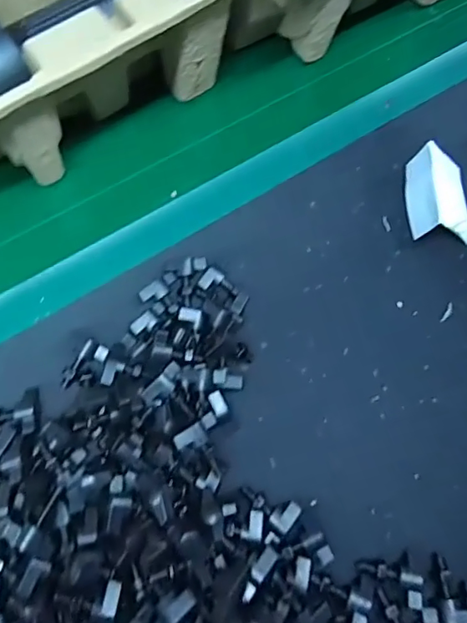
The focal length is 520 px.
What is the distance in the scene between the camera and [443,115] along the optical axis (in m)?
0.390

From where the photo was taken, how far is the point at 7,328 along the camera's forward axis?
32.5 cm

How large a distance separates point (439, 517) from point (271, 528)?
0.316 ft

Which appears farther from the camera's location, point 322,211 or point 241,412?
point 322,211

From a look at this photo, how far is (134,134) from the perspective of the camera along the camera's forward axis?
384 mm

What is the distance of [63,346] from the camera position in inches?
12.68

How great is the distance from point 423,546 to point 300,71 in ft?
1.106

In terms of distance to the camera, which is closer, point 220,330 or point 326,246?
point 220,330

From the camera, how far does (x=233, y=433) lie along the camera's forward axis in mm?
321

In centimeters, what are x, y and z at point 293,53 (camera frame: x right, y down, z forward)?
(5.0, -21.1, 40.7)

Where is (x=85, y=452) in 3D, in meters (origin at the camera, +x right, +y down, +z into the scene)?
(-0.085, 0.079, 0.303)

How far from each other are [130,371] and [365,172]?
214 millimetres

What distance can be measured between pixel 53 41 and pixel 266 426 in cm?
25.3

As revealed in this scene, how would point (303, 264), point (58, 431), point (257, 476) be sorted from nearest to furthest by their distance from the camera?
point (58, 431) < point (257, 476) < point (303, 264)

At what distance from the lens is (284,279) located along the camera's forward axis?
34.8cm

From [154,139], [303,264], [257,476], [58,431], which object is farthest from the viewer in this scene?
[154,139]

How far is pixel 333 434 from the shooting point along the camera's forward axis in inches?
12.74

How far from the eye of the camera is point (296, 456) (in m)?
0.318

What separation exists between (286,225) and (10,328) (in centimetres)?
19.4

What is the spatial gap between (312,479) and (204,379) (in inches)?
3.29

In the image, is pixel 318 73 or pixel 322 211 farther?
pixel 318 73

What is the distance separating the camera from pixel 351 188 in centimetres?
36.6

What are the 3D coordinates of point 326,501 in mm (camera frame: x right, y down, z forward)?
(51, 104, 314)
